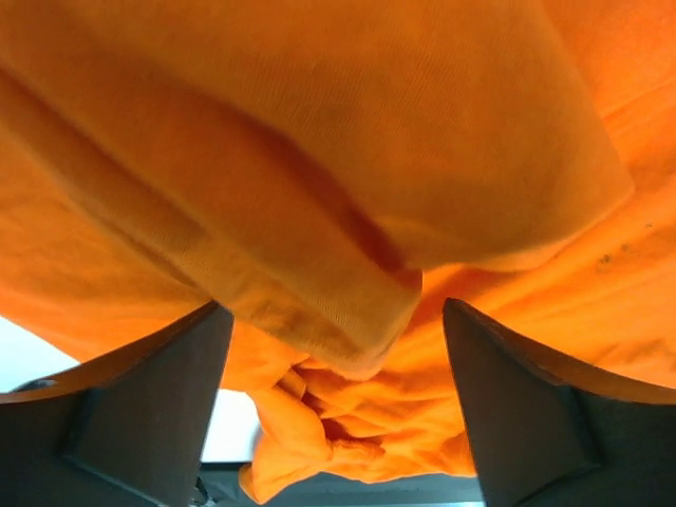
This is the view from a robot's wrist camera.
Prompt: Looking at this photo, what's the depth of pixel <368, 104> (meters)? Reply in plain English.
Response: The range from the camera to pixel <368, 104> is 0.089 meters.

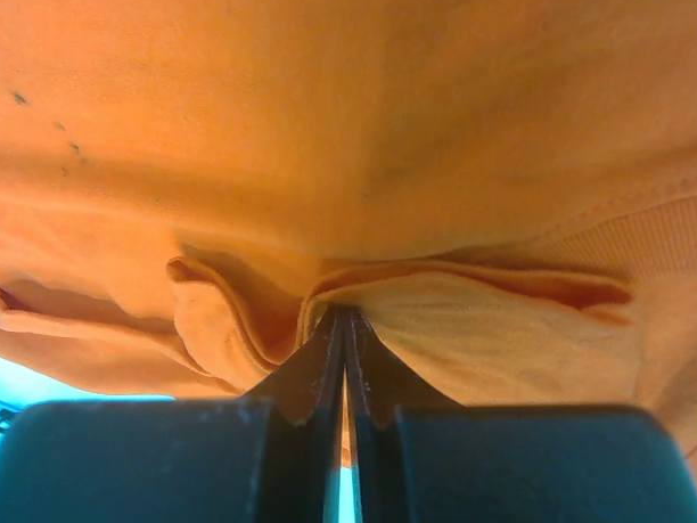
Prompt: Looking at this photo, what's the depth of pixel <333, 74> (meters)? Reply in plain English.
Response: The range from the camera to pixel <333, 74> is 0.104 meters.

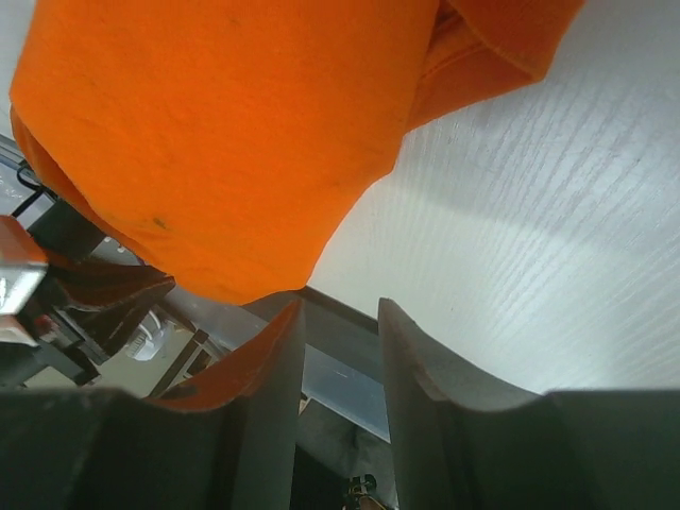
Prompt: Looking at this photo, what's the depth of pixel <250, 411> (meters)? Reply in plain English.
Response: The range from the camera to pixel <250, 411> is 0.069 meters.

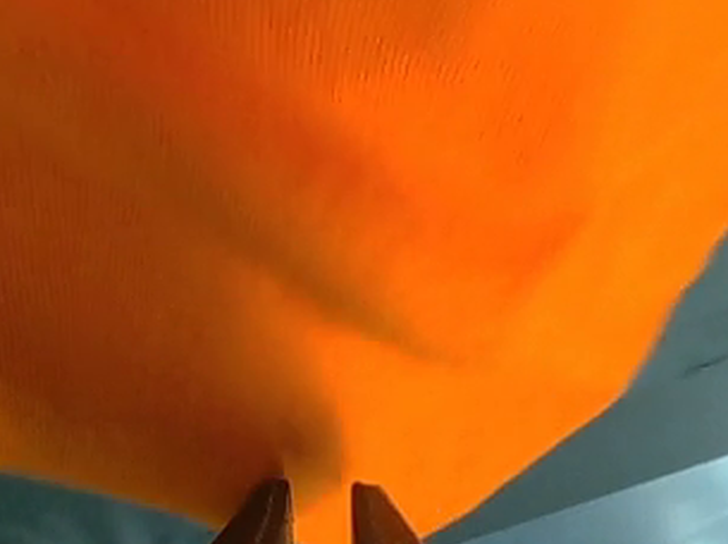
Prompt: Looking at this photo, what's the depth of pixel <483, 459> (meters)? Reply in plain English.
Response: The range from the camera to pixel <483, 459> is 0.198 meters.

